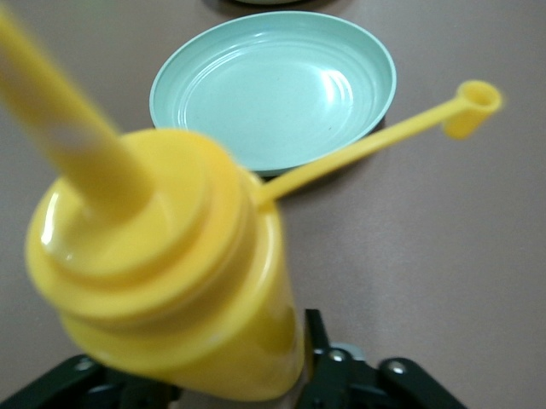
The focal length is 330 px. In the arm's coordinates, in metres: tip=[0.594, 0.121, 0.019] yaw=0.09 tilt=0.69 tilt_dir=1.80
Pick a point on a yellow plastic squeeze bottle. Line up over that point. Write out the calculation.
Yellow plastic squeeze bottle: at (156, 259)
Going straight down, the gripper lands at: (253, 325)
Error right in the image ≈ 0.006 m (as if seen from straight overhead; perspective puts the point's pixel left of the landing spot)
Error up in the image ≈ -0.018 m (as if seen from straight overhead; perspective puts the point's pixel above the landing spot)
Image right, in the arm's axes = (cos(yaw), sin(yaw)) = (cos(0.09), sin(0.09)) = (0.996, 0.090)
Image up, in the arm's axes = (-sin(yaw), cos(yaw)) = (-0.090, 0.996)
Move = error right · image right + error up · image up = 0.006 · (0.996, 0.090) + (-0.018) · (-0.090, 0.996) = (0.008, -0.017) m
Goal = tip + move = (0.594, 0.121) + (0.008, -0.017) = (0.602, 0.104) m
Distance to move = √(0.008² + (-0.017)²) = 0.019 m
Already lined up (within 0.02 m)? 0.019 < 0.02, so yes
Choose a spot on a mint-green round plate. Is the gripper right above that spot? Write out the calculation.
Mint-green round plate: at (287, 87)
Going straight down, the gripper lands at: (253, 325)
Error right in the image ≈ 0.023 m
Error up in the image ≈ 0.206 m
Image right, in the arm's axes = (cos(yaw), sin(yaw)) = (cos(0.09), sin(0.09)) = (0.996, 0.090)
Image up, in the arm's axes = (-sin(yaw), cos(yaw)) = (-0.090, 0.996)
Move = error right · image right + error up · image up = 0.023 · (0.996, 0.090) + 0.206 · (-0.090, 0.996) = (0.004, 0.207) m
Goal = tip + move = (0.594, 0.121) + (0.004, 0.207) = (0.598, 0.328) m
Distance to move = √(0.004² + 0.207²) = 0.207 m
Lined up (within 0.02 m)? 0.207 ≥ 0.02, so no
